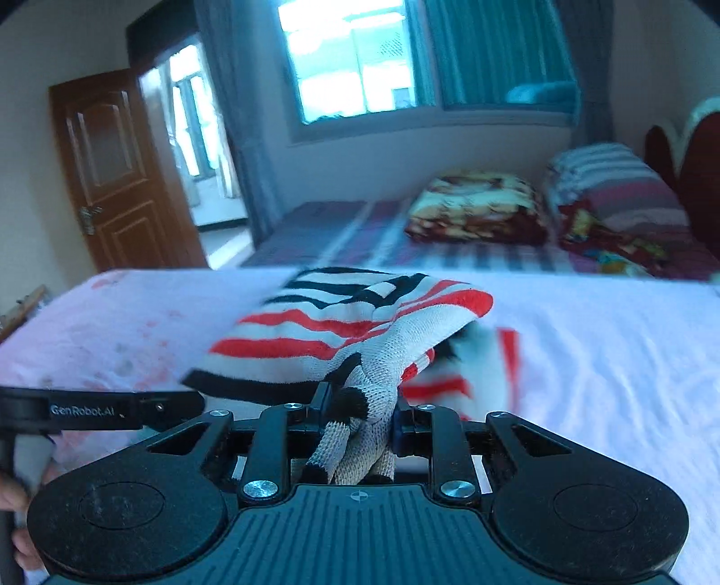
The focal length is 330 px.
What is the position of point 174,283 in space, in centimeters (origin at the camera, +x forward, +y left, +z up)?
(56.7, 35.7, 5.8)

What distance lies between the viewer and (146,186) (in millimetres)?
1884

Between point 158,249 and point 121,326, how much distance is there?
1.96 metres

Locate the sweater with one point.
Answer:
(360, 328)

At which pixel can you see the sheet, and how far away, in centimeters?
[608,360], 25.6 centimeters

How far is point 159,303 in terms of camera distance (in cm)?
50.4

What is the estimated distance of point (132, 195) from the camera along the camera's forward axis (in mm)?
1807

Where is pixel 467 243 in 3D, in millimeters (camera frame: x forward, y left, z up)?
(1087, -359, 239)

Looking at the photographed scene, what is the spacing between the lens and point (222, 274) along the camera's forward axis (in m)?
0.56

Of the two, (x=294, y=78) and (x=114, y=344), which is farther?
(x=294, y=78)

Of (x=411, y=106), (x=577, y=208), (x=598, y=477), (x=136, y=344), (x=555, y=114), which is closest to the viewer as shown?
(x=598, y=477)

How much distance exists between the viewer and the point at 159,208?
1997 millimetres

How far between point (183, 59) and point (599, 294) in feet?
13.70

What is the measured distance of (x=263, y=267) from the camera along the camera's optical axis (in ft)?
3.91

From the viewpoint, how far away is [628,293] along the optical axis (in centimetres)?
32.8

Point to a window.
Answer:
(350, 63)

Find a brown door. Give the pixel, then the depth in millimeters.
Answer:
[116,175], 1670 millimeters

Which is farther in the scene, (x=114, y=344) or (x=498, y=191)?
(x=498, y=191)

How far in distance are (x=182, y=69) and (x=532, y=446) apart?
168.23 inches

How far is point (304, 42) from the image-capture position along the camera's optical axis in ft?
4.72

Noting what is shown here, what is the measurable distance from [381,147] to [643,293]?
154.1cm
